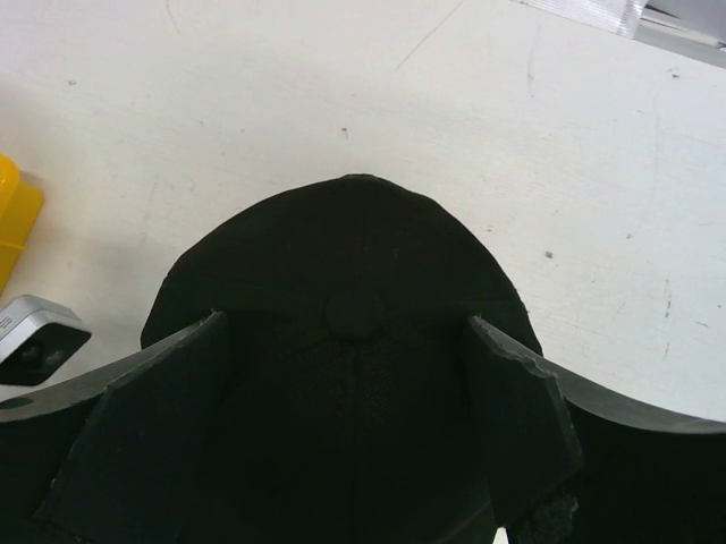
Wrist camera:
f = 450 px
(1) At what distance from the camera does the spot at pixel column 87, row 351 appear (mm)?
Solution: 364 millimeters
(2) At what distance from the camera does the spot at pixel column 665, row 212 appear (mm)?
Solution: 387 millimeters
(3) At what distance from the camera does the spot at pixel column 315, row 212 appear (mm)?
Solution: 155 millimeters
